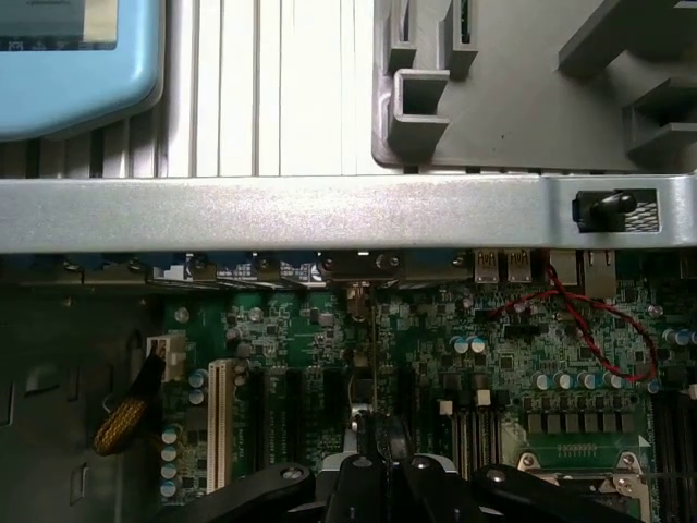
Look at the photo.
(1) Determine the distance from point 633,169 to the case at 327,213.
Solution: 25.7 centimetres
(2) Need the camera-distance difference: point 118,36 minus the case at 327,213.
Solution: 14.0 centimetres
(3) Using depth, how far is point 123,218 from point 650,478?
Solution: 28.9 centimetres
(4) What's the length of the vector from point 277,114 to point 118,36?
Solution: 9.5 centimetres
